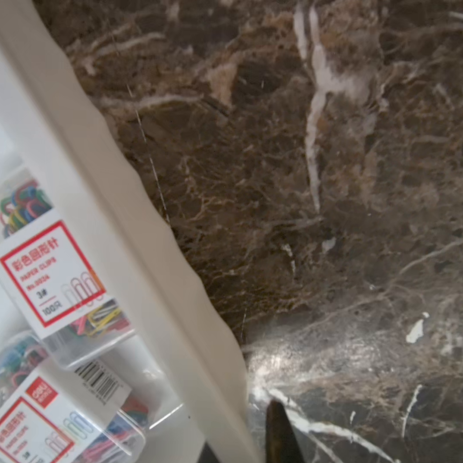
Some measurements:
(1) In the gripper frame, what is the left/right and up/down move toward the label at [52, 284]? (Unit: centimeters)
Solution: It's 7.3 cm to the left and 3.3 cm up in the gripper's frame.
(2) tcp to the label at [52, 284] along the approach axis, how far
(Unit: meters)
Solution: 0.027 m.
